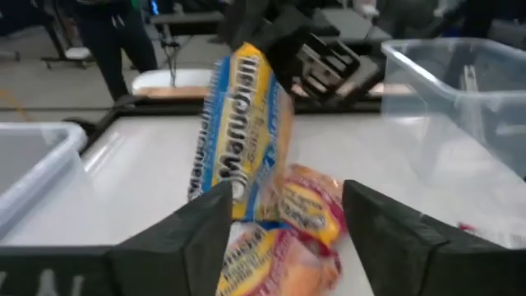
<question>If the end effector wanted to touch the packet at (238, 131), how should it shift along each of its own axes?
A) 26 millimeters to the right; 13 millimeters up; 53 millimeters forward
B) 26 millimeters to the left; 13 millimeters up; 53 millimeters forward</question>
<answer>B</answer>
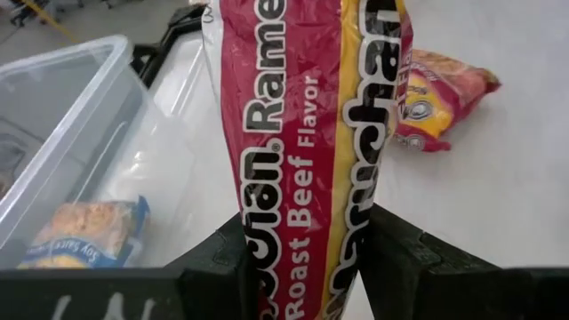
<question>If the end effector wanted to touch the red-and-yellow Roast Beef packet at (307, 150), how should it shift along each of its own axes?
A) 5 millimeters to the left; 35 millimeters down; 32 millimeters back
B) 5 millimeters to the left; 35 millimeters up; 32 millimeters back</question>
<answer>B</answer>
